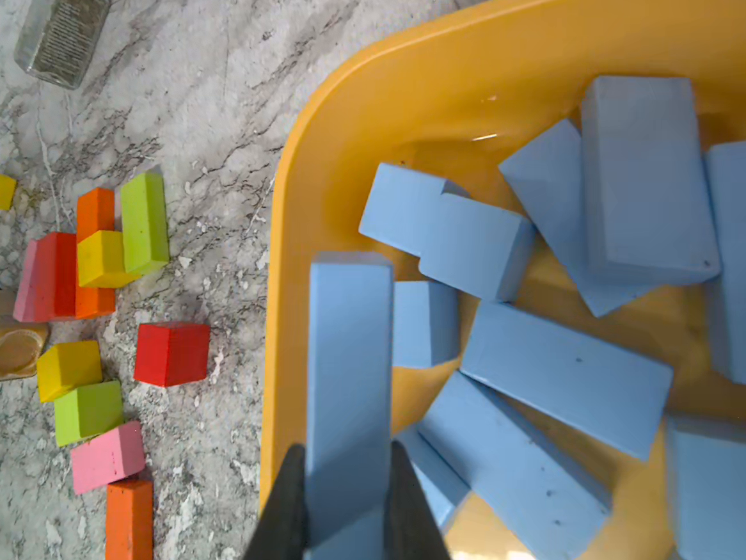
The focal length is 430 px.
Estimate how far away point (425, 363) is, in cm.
15.4
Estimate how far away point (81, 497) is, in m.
0.31
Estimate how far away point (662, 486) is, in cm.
13.8
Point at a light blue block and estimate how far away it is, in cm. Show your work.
Position in the image: (645, 188)
Opposite edges: (640, 77), (656, 283)
Size in the image = sqrt((656 - 640)^2 + (283 - 77)^2) = 207 px
Actual size: about 6.0 cm
Depth = focal length * actual size / size in the image = 430 * 6.0 / 207 = 12.5 cm
